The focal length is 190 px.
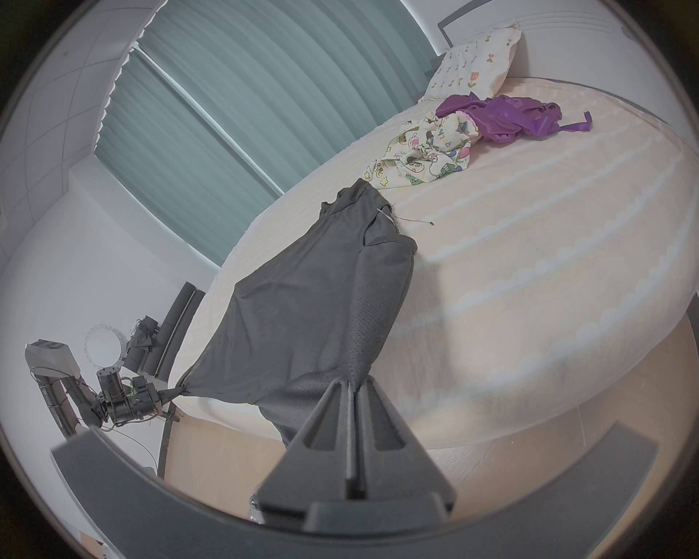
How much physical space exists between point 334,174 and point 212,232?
6.746 feet

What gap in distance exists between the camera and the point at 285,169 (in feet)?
5.01

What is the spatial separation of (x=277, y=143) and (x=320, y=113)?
17.37 inches

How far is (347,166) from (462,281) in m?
0.75

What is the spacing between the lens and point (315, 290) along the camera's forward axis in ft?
0.99

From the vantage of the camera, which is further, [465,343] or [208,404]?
[208,404]

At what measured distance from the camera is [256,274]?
558 mm

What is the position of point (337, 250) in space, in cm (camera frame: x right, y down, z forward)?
(-2.1, -5.3, 33.6)

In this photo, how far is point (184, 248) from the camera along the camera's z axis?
6.630 ft

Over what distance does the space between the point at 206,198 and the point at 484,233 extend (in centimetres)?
241.4

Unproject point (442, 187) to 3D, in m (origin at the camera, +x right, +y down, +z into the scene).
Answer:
(0.164, -0.162, 0.289)

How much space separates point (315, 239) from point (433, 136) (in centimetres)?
33.1

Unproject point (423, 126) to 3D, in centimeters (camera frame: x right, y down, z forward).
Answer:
(15.6, -31.8, 31.0)

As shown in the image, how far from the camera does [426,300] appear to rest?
196 millimetres

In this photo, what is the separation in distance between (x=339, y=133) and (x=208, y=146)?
1236 mm

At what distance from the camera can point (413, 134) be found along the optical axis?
378 millimetres

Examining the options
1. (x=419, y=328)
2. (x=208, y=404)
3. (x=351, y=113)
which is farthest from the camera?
(x=351, y=113)

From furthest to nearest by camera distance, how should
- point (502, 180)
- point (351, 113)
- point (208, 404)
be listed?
point (351, 113)
point (208, 404)
point (502, 180)

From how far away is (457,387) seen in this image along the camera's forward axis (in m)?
0.13

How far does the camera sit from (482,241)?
19.2 cm

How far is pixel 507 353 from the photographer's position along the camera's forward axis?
0.12 meters

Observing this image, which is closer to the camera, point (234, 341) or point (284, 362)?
point (284, 362)
